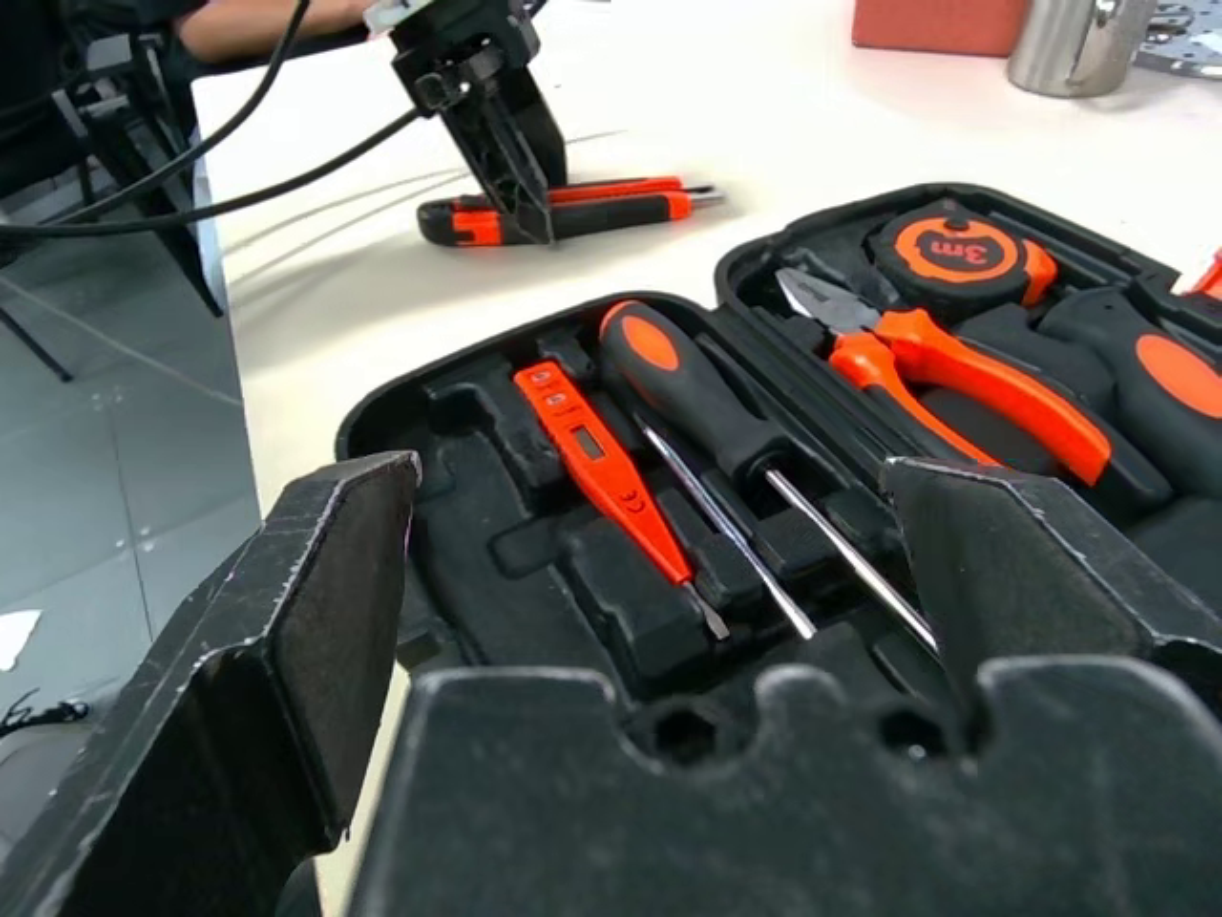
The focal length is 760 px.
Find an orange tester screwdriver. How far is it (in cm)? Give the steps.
Location: (600, 467)
Edges: (608, 515), (646, 486)
Size in pixels = √((646 - 608)² + (515 - 486)²) = 48 px
True size ≈ 1.5 cm
Distance from the camera = focal length × true size / size in pixels = 760 × 1.5 / 48 = 23.8 cm
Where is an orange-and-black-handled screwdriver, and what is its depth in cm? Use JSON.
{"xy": [1169, 392], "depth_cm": 22.2}
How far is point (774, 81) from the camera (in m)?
0.486
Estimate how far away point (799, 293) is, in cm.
28.2
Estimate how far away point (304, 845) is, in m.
0.066
